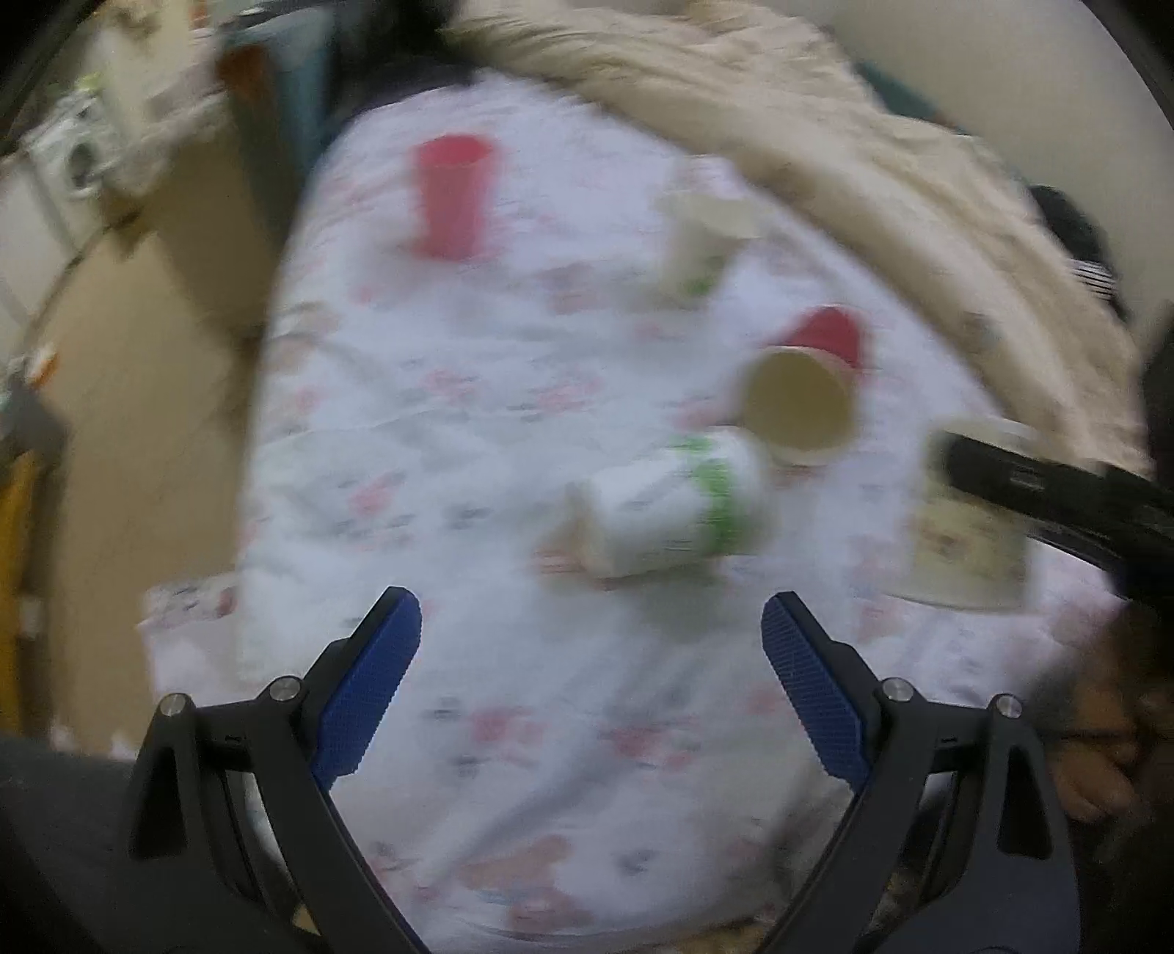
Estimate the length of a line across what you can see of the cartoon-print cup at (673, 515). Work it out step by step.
Actual size ≈ 5.5 cm
Edge pixels: (660, 450), (683, 564)
Size in pixels = √((683 - 660)² + (564 - 450)²) = 116 px
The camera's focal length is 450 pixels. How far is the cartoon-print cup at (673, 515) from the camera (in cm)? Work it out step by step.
Distance from the camera = focal length · actual size / size in pixels = 450 · 5.5 / 116 = 21.3 cm
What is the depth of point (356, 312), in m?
0.266
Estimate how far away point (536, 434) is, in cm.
26.3
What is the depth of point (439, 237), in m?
0.305
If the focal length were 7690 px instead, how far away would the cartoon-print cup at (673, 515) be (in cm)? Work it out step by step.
Distance from the camera = focal length · actual size / size in pixels = 7690 · 5.5 / 116 = 364.6 cm
